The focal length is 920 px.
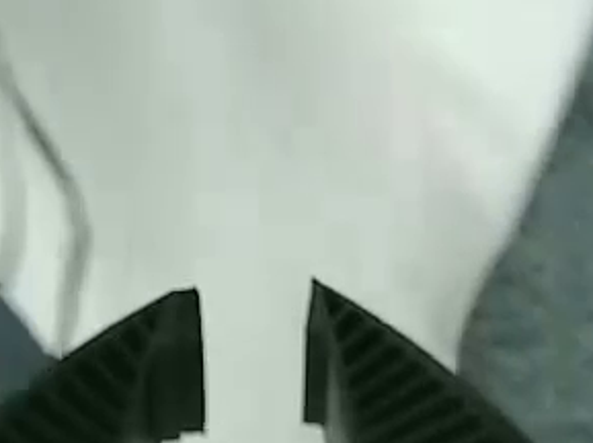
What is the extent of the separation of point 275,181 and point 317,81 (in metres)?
0.023

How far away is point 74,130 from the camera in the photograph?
0.197 metres

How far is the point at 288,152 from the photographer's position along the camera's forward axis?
0.192 m

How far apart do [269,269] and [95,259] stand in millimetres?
39

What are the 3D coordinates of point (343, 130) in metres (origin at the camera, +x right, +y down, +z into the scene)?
(0.010, -0.019, 0.190)

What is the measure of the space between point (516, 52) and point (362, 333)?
8.3 cm

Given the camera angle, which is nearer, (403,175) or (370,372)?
(370,372)

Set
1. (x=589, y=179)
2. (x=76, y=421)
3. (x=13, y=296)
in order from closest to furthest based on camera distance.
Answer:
(x=76, y=421)
(x=589, y=179)
(x=13, y=296)

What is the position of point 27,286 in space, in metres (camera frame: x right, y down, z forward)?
(-0.060, 0.014, 0.206)

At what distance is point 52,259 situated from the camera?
0.669 feet

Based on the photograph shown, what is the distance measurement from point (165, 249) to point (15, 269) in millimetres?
35

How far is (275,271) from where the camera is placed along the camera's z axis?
19.8 cm

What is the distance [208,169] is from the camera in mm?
195

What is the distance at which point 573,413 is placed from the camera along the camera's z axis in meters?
0.198

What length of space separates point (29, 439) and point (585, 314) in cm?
12.7

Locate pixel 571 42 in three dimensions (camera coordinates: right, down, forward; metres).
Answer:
(0.053, -0.035, 0.181)

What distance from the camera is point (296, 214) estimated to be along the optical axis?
0.195m

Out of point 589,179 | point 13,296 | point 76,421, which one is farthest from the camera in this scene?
point 13,296

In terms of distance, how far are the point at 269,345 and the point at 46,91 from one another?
7.3cm

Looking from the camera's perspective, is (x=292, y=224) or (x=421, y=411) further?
(x=292, y=224)

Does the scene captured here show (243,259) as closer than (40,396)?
No

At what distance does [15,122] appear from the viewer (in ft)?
0.651

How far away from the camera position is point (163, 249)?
0.657 ft
